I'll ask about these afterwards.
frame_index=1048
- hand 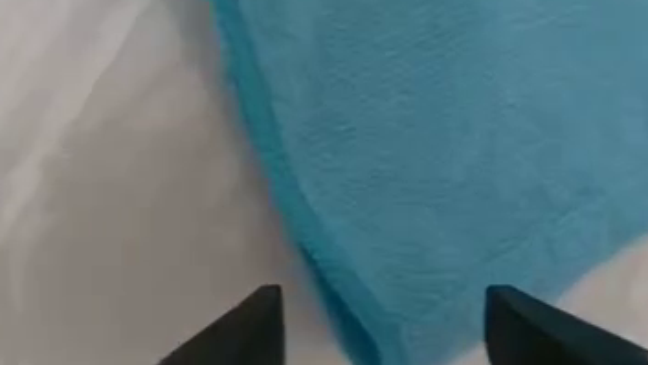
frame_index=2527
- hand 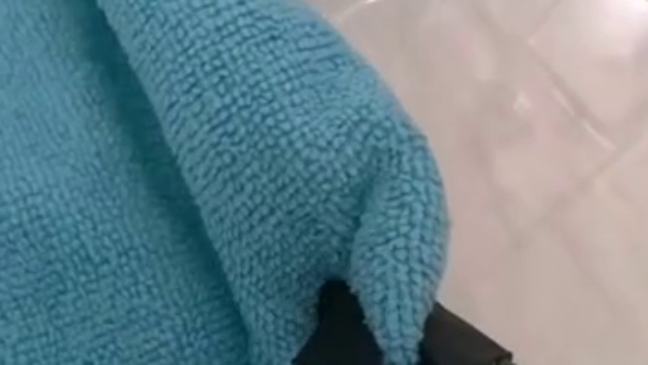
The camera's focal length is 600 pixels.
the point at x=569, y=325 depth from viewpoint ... 13.3 cm
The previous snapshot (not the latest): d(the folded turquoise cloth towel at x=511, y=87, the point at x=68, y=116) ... 10.8 cm
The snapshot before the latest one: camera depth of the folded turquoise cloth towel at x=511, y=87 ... 15.8 cm
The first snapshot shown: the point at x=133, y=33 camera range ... 13.1 cm
